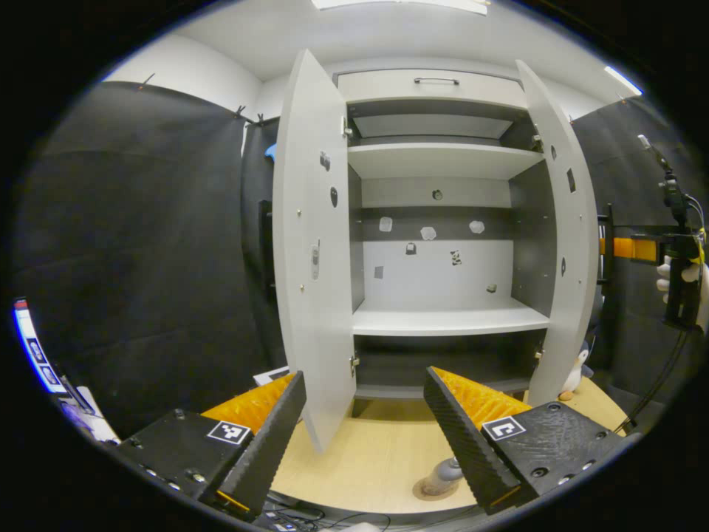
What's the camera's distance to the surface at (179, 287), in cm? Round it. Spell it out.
Seventy centimetres
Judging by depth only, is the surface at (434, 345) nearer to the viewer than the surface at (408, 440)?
No
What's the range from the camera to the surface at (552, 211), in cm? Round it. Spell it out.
Thirty-six centimetres
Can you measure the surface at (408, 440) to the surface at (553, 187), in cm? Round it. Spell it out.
Seventy-five centimetres
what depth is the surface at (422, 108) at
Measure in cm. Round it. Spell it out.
Forty-four centimetres
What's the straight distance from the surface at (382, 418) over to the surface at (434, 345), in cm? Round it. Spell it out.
Thirty-one centimetres
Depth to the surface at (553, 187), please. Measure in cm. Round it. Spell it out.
Thirty-four centimetres
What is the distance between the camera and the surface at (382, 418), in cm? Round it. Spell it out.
Fifty-two centimetres
